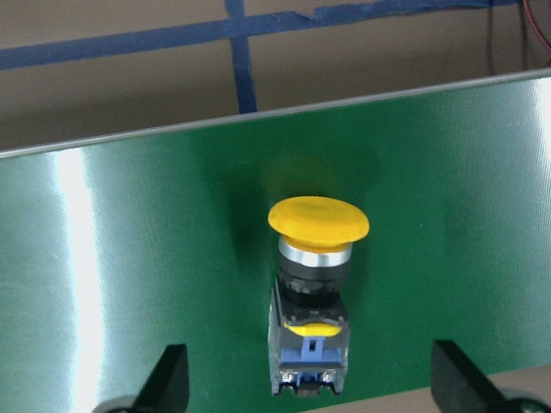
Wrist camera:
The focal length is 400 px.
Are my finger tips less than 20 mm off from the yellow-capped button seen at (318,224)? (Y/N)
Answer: N
